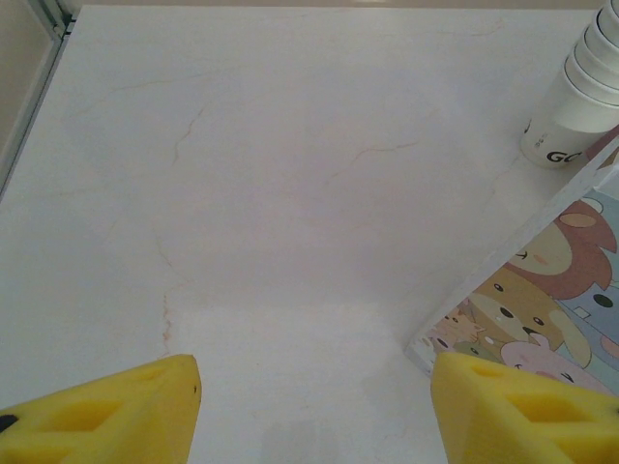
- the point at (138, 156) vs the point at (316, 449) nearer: point at (316, 449)
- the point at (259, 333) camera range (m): 0.35
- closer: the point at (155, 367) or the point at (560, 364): point at (155, 367)
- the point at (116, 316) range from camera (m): 0.36
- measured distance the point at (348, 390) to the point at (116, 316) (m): 0.23
